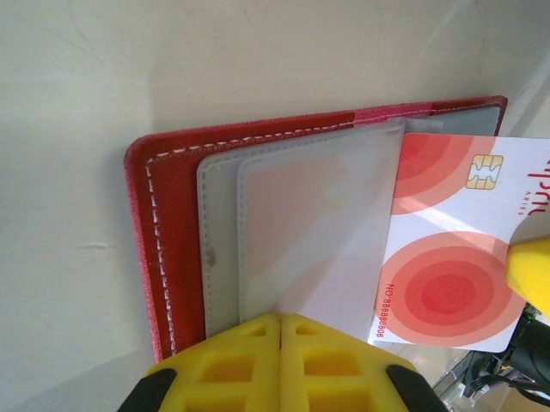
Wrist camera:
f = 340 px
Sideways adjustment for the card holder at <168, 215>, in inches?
0.8 left
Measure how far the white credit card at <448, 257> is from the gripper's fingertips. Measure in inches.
2.6
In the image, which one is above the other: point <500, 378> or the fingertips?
the fingertips
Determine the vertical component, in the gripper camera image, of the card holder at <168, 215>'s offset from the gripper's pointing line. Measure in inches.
1.7 up
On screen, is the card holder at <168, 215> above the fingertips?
yes
